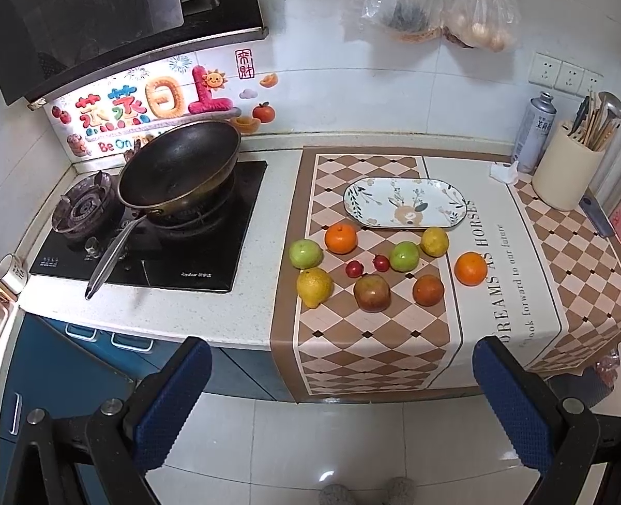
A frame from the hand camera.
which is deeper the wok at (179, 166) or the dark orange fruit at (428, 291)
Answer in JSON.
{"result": "wok"}
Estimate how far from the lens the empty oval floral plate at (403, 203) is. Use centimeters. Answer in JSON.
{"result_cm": 69}
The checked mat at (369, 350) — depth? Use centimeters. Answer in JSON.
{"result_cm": 51}
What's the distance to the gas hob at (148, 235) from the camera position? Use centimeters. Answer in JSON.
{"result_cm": 70}
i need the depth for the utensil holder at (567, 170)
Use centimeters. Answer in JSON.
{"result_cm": 56}
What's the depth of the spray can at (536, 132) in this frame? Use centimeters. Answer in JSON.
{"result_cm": 63}
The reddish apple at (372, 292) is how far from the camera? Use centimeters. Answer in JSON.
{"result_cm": 51}
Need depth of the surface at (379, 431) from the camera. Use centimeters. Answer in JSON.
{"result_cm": 106}
